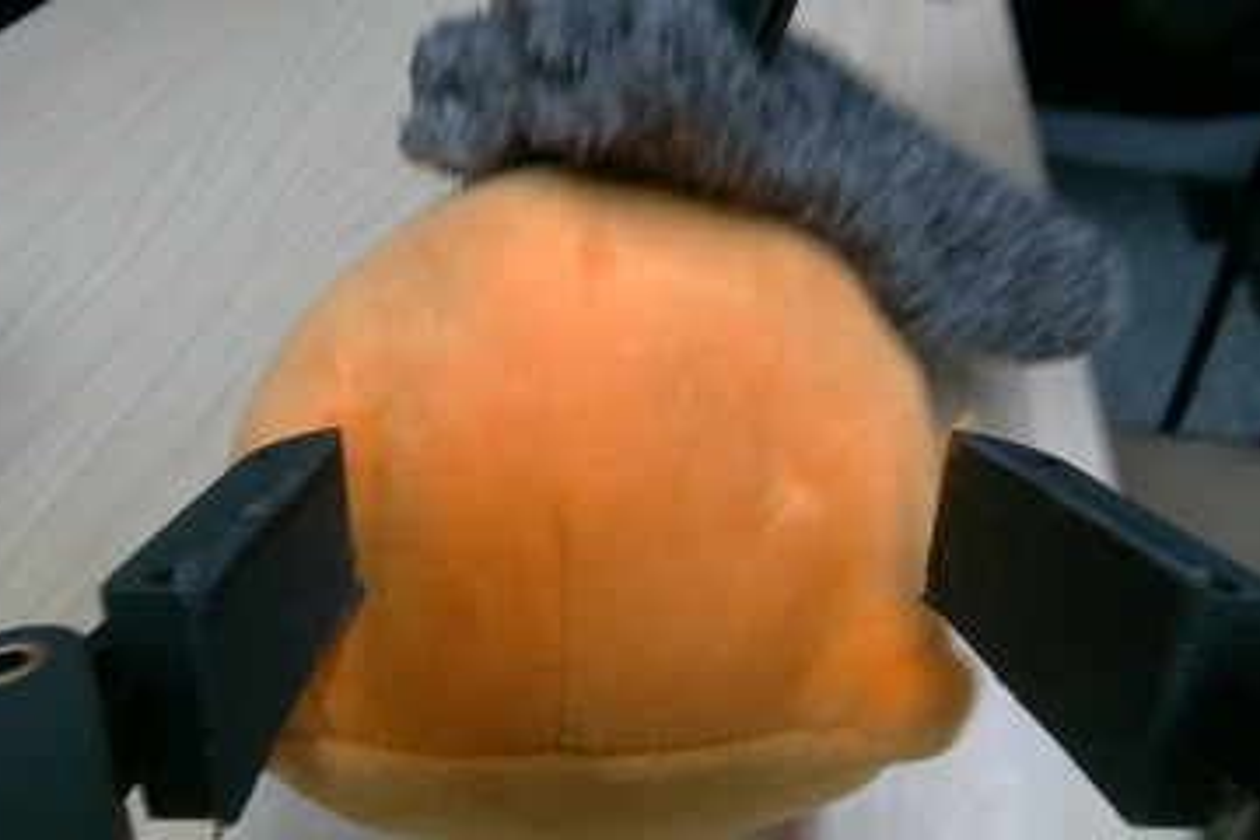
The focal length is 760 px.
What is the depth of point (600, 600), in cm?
8.5
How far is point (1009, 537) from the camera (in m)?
0.082
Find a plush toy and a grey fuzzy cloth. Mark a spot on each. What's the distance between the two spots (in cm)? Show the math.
Plush toy: pixel (607, 362), depth ≈ 8.9 cm
Grey fuzzy cloth: pixel (607, 85), depth ≈ 10.3 cm
Gap in the image plane ≈ 3.9 cm
Depth gap = 10.3 - 8.9 = 1.4 cm
Distance = sqrt(gap in the image plane^2 + depth gap^2) = sqrt(3.9^2 + 1.4^2) = 4.1 cm
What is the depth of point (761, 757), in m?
0.086
